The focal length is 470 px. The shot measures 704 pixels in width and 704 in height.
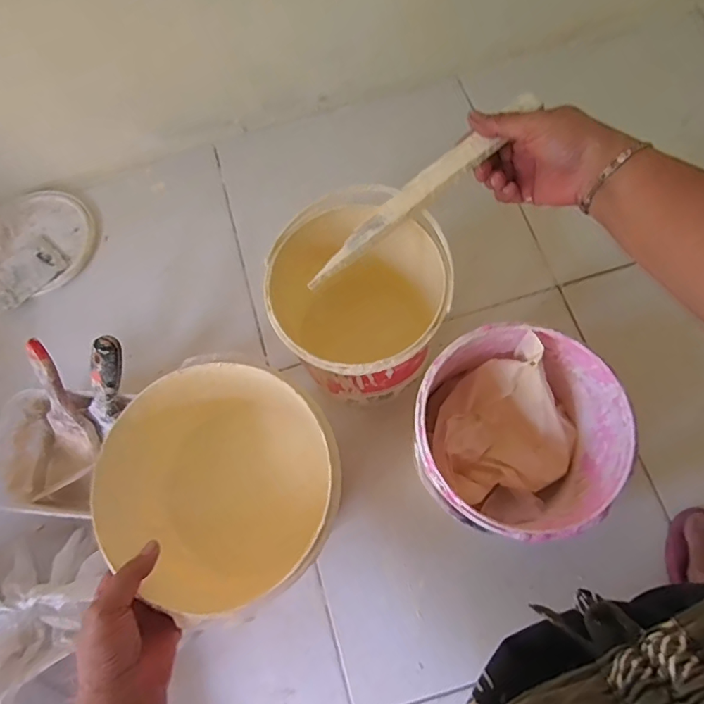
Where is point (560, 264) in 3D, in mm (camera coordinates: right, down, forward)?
(276, -116, 626)

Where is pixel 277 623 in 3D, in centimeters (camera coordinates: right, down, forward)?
(-8.1, 29.7, 51.9)

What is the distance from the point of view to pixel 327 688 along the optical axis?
0.506m

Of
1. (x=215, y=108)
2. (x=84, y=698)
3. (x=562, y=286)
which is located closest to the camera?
(x=84, y=698)

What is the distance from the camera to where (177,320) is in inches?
25.75

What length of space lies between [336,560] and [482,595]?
166 mm

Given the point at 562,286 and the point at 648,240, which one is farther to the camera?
the point at 562,286

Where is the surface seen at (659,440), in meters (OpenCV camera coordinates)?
(0.383, 0.110, 0.591)

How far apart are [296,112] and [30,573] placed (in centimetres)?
68.1

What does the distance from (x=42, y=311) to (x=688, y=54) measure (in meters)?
1.042

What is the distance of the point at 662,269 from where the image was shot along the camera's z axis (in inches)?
13.49

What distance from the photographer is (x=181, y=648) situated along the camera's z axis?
1.648 ft

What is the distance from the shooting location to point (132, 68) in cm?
63.9

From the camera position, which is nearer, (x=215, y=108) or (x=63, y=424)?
(x=63, y=424)

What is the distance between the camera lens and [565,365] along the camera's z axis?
18.19 inches

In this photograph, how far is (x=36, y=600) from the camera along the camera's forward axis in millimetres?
426

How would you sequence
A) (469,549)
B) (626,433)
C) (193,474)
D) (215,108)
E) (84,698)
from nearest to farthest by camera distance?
(84,698) < (626,433) < (193,474) < (469,549) < (215,108)

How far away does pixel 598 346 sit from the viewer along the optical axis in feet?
1.978

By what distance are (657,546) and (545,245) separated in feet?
1.262

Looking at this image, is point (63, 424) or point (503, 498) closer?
point (503, 498)

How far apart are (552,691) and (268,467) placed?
1.152ft

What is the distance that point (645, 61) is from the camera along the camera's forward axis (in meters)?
0.776

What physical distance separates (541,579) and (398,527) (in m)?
0.165
